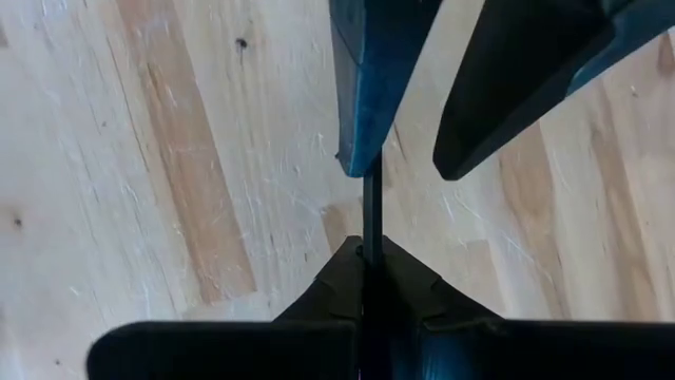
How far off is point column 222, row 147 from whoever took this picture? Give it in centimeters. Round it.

18 centimeters

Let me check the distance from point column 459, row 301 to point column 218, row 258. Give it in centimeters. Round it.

15 centimeters

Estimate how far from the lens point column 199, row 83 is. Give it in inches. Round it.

7 inches

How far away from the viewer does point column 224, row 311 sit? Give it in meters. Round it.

0.18 meters

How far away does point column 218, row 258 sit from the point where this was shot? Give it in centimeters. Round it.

18 centimeters

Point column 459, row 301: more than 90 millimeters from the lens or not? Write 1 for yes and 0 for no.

0

